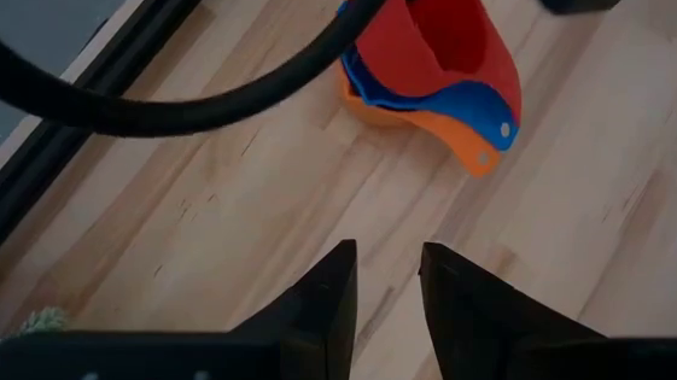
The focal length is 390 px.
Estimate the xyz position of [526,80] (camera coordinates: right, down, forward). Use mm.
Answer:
(158, -92, 319)

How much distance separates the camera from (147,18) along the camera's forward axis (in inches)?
11.18

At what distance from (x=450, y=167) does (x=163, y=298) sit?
0.768 ft

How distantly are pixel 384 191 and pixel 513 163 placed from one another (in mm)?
110

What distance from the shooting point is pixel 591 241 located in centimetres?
31.2

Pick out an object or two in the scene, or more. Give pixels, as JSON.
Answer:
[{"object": "orange cup", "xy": [472, 153]}, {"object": "blue cup", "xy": [478, 103]}]

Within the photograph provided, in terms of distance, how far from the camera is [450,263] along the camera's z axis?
0.286 ft

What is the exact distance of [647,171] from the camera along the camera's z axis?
1.058ft

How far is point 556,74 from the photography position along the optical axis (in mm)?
322

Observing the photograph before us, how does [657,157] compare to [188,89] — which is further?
[657,157]

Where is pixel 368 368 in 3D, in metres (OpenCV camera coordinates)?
(0.023, 0.133, 0.288)

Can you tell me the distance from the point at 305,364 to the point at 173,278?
0.874ft

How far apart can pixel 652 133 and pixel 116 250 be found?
443 millimetres

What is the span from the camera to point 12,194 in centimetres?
26.5

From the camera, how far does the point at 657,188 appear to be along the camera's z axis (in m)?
0.32

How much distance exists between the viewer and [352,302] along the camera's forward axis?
87 millimetres

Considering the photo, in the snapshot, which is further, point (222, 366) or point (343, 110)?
point (343, 110)

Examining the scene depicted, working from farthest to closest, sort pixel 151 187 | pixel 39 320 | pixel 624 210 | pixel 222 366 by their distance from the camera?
pixel 624 210, pixel 151 187, pixel 39 320, pixel 222 366
